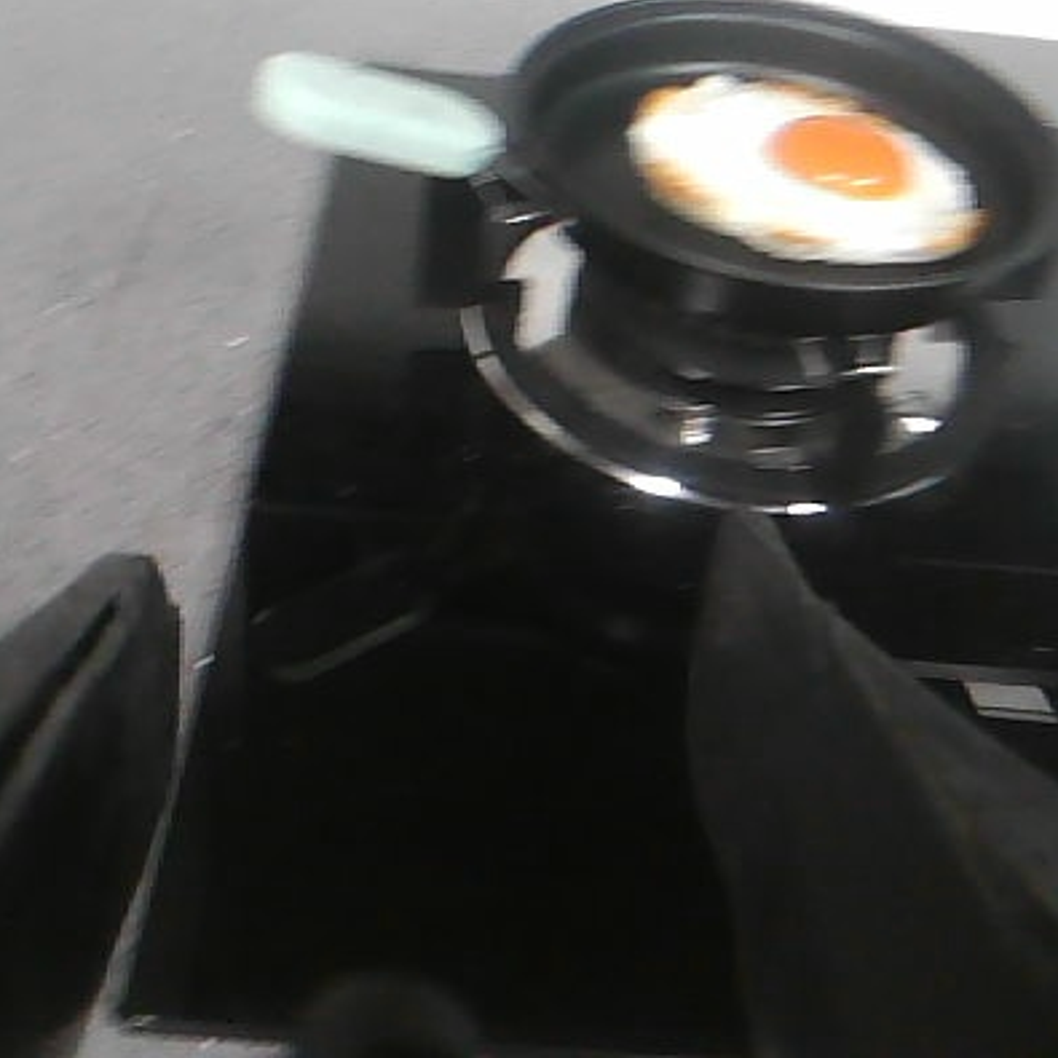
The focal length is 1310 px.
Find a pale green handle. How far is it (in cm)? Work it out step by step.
Location: (368, 111)
Edge pixels: (254, 85), (500, 147)
Apparent size = sqrt((500 - 254)**2 + (147 - 85)**2) = 254 px
True size ~ 6.5 cm
Distance from the camera = focal length * true size / apparent size = 1310 * 6.5 / 254 = 33.5 cm
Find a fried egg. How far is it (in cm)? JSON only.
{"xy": [810, 167], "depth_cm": 39.6}
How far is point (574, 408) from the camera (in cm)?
39.9
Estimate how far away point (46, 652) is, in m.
0.095
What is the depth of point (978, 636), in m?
0.355
